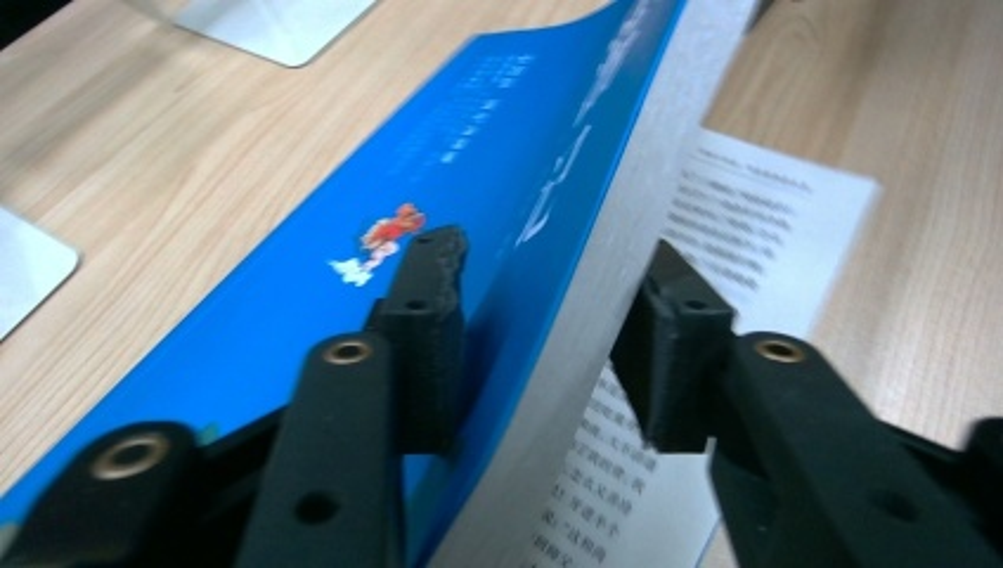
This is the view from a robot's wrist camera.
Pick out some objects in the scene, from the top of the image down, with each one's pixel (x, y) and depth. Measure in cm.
1. printed white paper: [772, 233]; 18.6 cm
2. silver metal plate: [31, 261]; 23.9 cm

